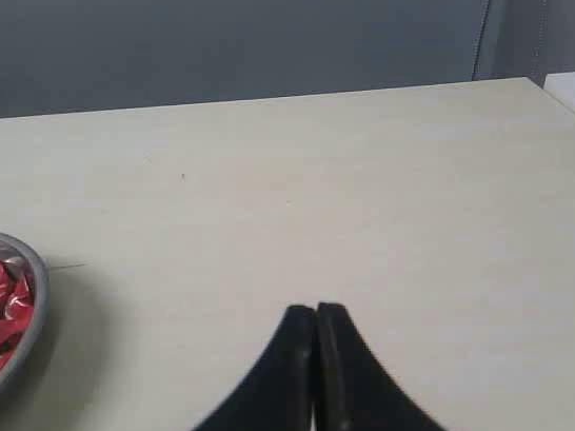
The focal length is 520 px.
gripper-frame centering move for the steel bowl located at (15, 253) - left by 8.2in and down by 3.5in
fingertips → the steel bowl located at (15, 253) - 12.7in
